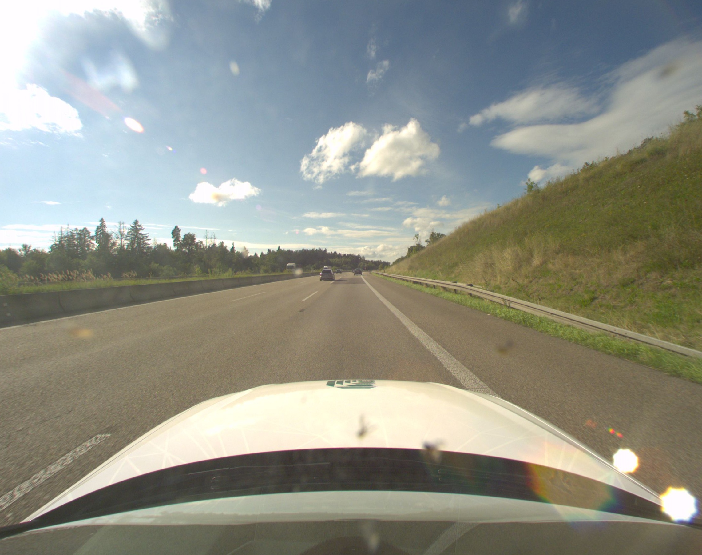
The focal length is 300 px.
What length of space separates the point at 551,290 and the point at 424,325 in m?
7.44

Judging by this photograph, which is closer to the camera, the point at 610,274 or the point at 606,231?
the point at 610,274

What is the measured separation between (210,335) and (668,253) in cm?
1279

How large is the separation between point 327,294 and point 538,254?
37.4ft

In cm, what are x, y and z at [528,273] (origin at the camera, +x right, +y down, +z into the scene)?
(877, -19, 1496)

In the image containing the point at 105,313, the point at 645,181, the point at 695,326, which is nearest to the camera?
the point at 695,326

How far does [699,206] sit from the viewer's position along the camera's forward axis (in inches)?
407

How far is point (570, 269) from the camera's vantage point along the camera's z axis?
12.4 m

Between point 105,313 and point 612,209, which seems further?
point 612,209

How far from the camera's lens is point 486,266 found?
19.0 m

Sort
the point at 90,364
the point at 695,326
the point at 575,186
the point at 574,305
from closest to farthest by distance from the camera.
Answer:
the point at 90,364, the point at 695,326, the point at 574,305, the point at 575,186

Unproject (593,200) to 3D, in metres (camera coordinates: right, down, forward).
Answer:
(14.75, -4.63, 18.27)

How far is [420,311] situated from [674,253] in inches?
284

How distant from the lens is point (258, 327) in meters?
7.93

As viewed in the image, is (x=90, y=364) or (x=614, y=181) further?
(x=614, y=181)

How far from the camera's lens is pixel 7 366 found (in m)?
4.82

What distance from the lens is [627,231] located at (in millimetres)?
11203

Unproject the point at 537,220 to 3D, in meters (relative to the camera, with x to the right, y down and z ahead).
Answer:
(14.04, -4.27, 22.59)

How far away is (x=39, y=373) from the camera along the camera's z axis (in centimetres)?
449

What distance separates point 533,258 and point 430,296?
5.81 metres

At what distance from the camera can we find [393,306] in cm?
1199

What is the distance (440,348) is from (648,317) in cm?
593

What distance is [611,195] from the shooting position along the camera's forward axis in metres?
17.1
